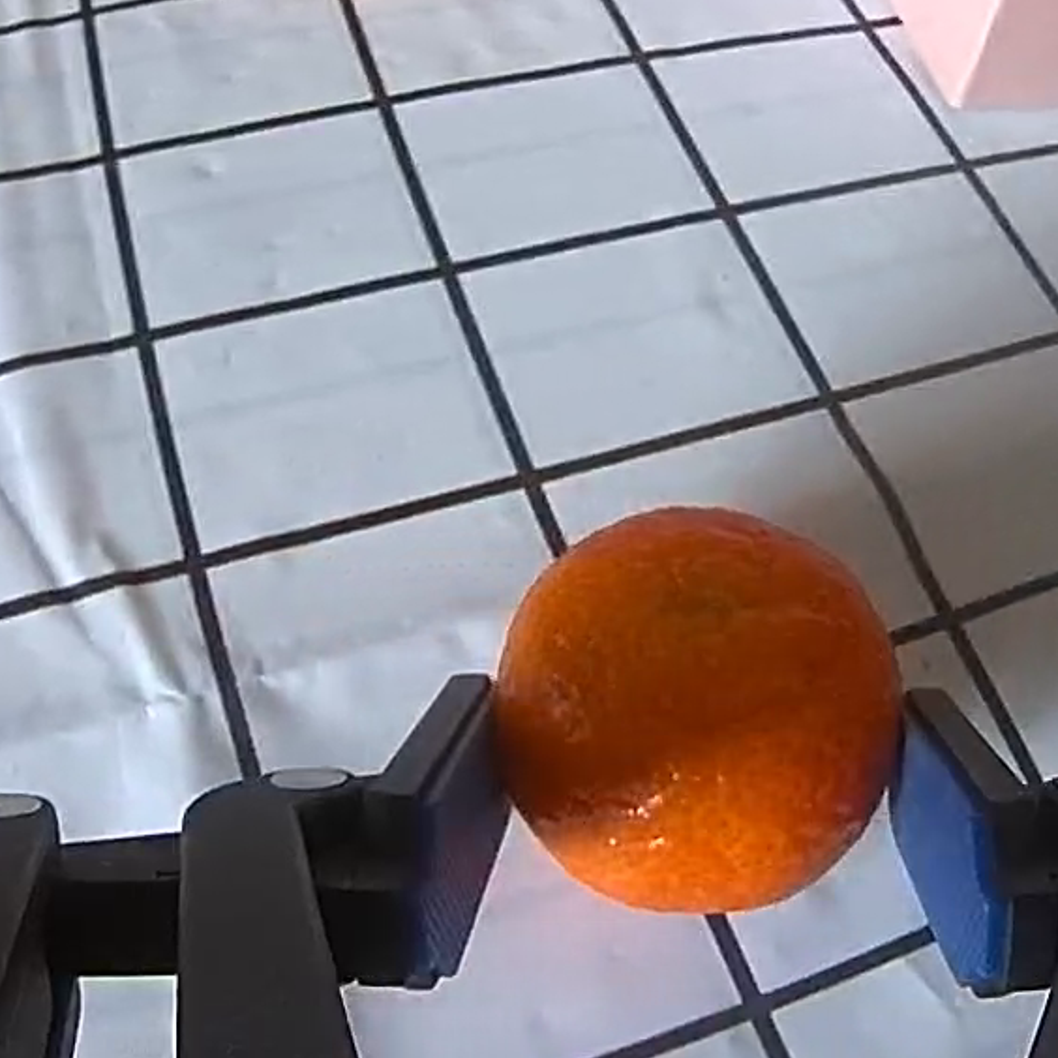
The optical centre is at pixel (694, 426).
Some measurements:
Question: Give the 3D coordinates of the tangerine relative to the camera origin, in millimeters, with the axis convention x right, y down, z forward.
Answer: (1, 31, 129)

